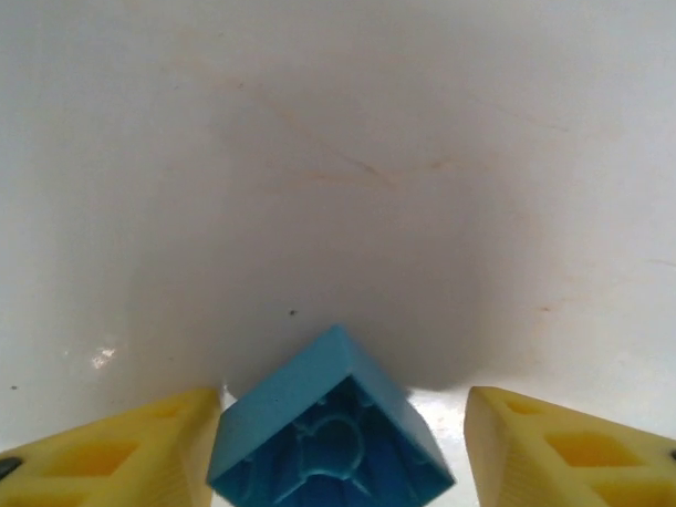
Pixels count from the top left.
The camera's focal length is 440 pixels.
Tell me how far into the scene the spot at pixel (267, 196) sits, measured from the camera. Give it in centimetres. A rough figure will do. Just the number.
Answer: 8
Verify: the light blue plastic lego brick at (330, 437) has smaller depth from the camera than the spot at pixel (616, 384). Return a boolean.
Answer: True
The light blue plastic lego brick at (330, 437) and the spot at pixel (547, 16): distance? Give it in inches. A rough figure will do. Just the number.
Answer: 4
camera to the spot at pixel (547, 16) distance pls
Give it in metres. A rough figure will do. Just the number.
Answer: 0.08
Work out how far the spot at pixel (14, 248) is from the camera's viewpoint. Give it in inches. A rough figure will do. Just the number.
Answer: 3
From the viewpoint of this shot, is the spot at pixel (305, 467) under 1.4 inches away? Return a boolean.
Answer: False
